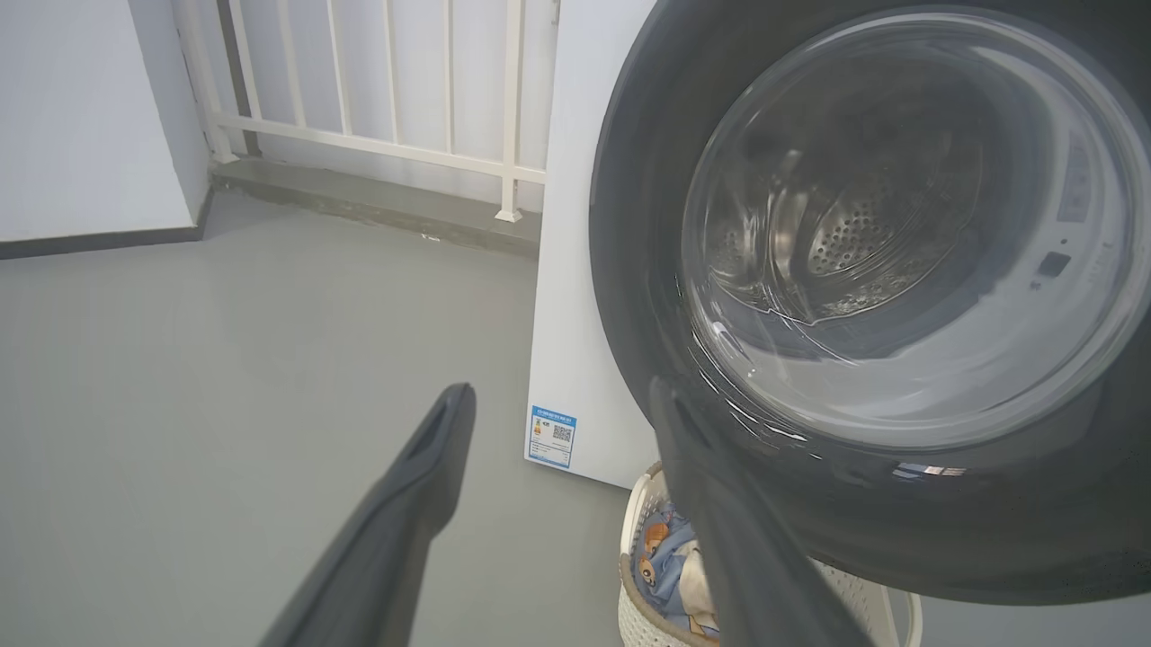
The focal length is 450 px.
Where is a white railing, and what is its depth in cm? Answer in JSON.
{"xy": [505, 167], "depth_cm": 125.7}
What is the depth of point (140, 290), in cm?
100.5
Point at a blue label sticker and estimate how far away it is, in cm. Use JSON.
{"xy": [553, 425], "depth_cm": 63.7}
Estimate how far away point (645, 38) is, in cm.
36.2
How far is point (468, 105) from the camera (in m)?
1.198
